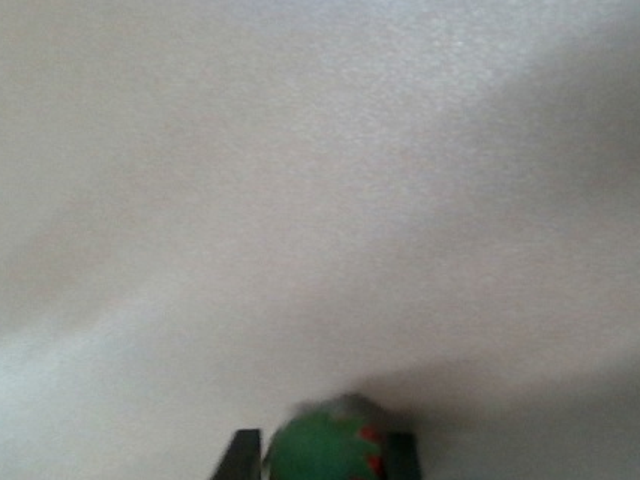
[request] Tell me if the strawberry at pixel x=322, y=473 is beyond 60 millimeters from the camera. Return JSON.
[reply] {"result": true}
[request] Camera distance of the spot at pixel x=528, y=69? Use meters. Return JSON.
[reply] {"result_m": 0.113}
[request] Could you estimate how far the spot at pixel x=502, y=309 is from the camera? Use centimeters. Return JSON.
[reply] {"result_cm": 12.9}
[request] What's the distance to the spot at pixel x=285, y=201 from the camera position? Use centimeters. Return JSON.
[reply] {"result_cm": 14.9}
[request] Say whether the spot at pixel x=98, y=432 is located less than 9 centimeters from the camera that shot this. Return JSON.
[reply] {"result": false}
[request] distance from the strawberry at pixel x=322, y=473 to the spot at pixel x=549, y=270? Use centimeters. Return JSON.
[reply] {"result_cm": 6.8}
